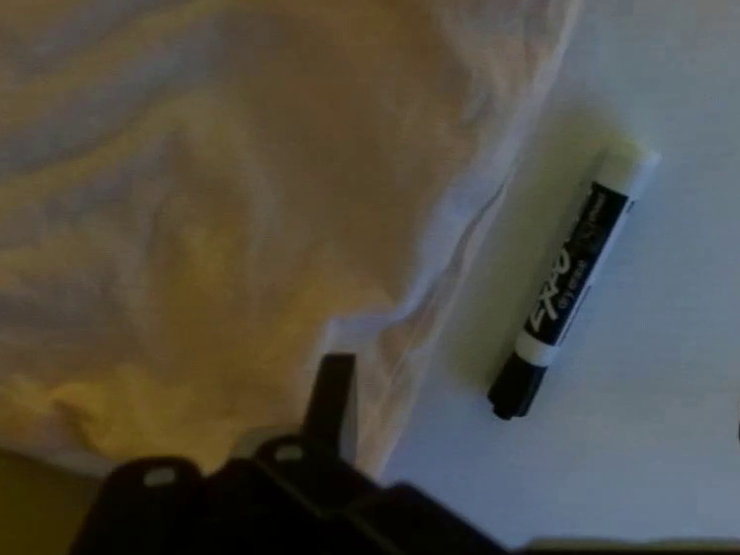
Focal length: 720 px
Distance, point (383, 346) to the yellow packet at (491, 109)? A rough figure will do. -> I can't see the yellow packet here.
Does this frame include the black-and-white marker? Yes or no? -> Yes
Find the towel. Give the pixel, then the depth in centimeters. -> (174, 167), 28 cm
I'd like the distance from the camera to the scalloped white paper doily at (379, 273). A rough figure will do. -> This image doesn't seem to have a scalloped white paper doily in it.
